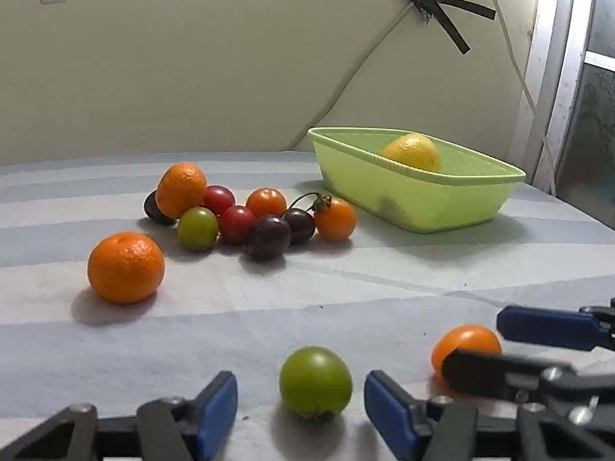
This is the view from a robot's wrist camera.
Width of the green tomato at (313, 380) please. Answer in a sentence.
The green tomato at (313, 380) measures 0.03 m across.

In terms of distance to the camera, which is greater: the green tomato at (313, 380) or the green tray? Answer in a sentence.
Of the green tomato at (313, 380) and the green tray, the one farther from the camera is the green tray.

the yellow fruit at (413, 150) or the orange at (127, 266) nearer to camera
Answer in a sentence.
Comparing the yellow fruit at (413, 150) with the orange at (127, 266), the nearer to the camera is the orange.

